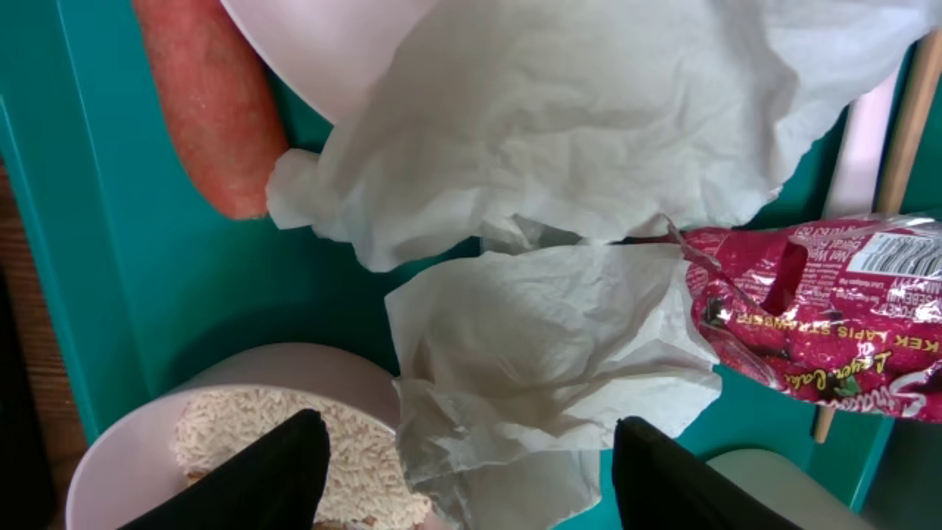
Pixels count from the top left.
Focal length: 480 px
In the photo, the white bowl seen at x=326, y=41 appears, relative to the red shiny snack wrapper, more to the left.
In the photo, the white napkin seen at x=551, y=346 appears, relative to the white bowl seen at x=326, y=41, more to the right.
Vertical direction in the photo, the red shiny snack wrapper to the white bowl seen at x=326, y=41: up.
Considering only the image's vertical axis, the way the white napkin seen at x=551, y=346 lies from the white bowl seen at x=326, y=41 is down.
